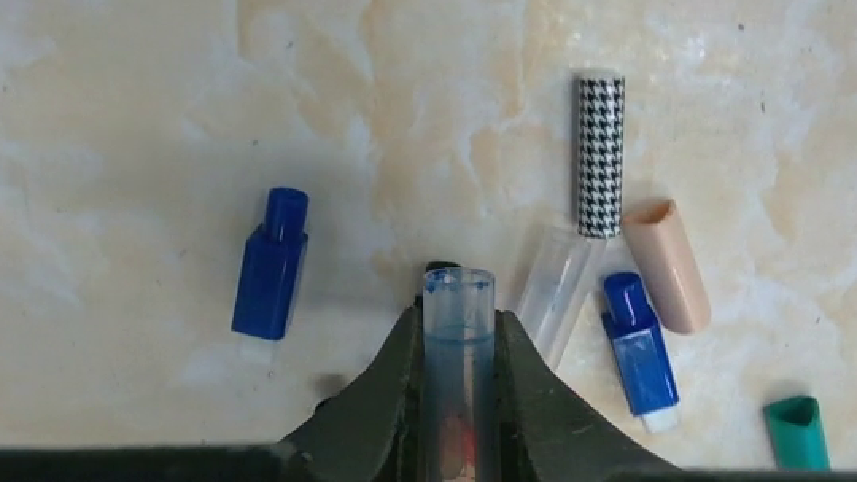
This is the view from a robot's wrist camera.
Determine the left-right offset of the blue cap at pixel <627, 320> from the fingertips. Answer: 38 millimeters to the right.
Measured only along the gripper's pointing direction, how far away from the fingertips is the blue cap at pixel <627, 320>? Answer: 8 millimeters.
